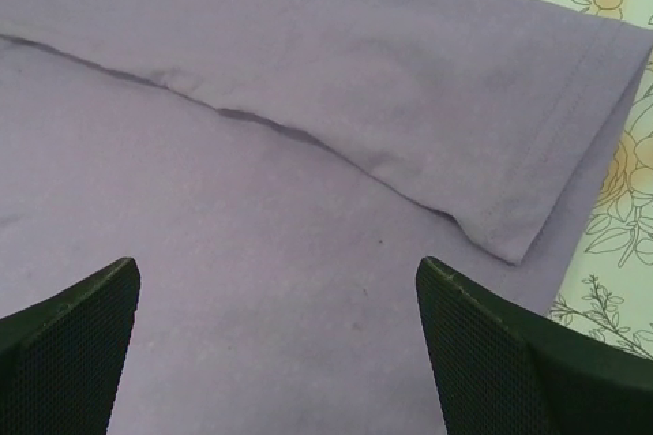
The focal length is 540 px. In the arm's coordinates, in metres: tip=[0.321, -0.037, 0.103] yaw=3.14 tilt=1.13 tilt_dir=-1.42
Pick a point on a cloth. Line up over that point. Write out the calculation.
Cloth: pixel (267, 119)
Where the gripper would land: (342, 291)
Gap right in the picture: about -0.034 m
Gap up in the picture: about 0.083 m
Picture right, in the arm's axes = (cos(yaw), sin(yaw)) = (cos(3.14), sin(3.14)) = (-1.000, 0.002)
Picture up, in the arm's axes = (-sin(yaw), cos(yaw)) = (-0.002, -1.000)
Move = gap right * picture right + gap up * picture up = -0.034 * (-1.000, 0.002) + 0.083 * (-0.002, -1.000) = (0.034, -0.083) m
New position = tip + move = (0.321, -0.037) + (0.034, -0.083) = (0.355, -0.120) m
Length of the move = sqrt(0.034^2 + (-0.083)^2) = 0.090 m
Lined up already (within 0.02 m)? 0.090 >= 0.02, so no
